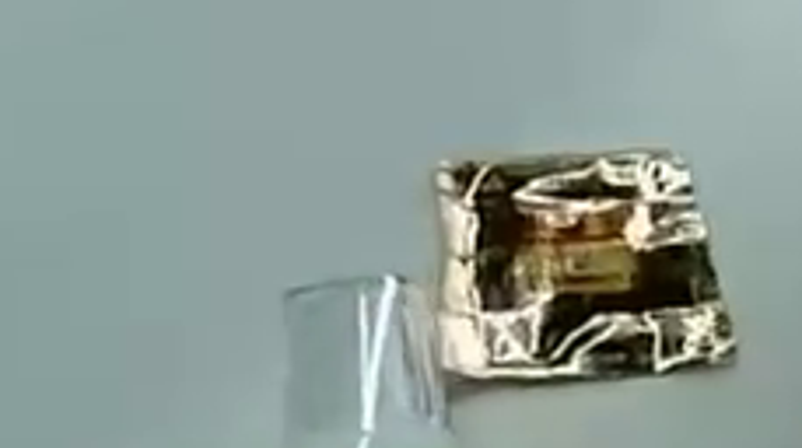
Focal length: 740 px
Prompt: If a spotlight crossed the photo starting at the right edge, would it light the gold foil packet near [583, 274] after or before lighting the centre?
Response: before

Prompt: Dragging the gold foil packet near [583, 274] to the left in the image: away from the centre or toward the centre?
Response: toward the centre

